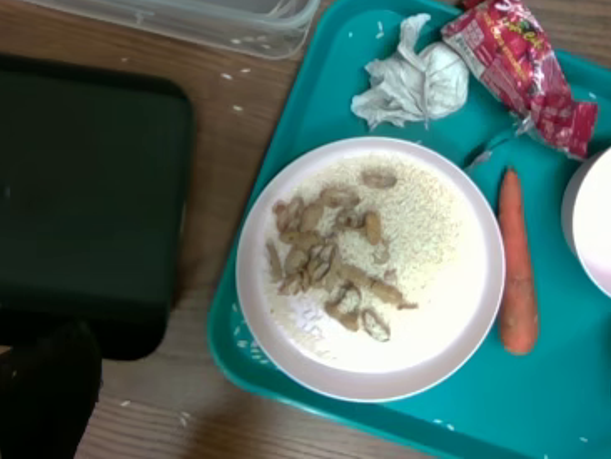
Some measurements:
the teal tray @ (521, 406) relative to the jaws, all three axes please
Travel 12.3 centimeters to the right, 27.4 centimeters down and 21.3 centimeters forward.
How far in front of the end effector tip, along its axis, is the red wrapper @ (496, 35)?
29.1 centimeters.
Distance of the white tissue @ (418, 92) from the gripper fingertips?
Roughly 28.0 centimeters.
need to line the fingers up with the red wrapper @ (496, 35), which way, left or right?
The answer is right.
